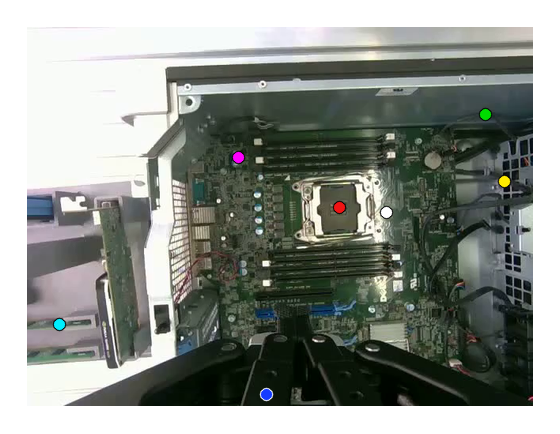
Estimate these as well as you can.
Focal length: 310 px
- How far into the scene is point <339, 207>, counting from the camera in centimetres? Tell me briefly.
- Depth: 35.9 cm.
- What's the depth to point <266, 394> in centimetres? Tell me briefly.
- I'd say 7.5 cm.
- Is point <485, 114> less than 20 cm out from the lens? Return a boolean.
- false
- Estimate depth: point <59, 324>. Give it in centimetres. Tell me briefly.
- 35.0 cm from the camera.
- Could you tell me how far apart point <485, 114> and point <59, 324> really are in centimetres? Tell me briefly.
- Roughly 51.4 cm in a straight line.
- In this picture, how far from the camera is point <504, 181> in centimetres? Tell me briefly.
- It's about 36.3 cm away.
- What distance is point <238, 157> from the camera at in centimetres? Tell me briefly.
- Roughly 35.6 cm.
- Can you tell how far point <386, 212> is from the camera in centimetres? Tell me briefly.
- It's 36.3 cm away.
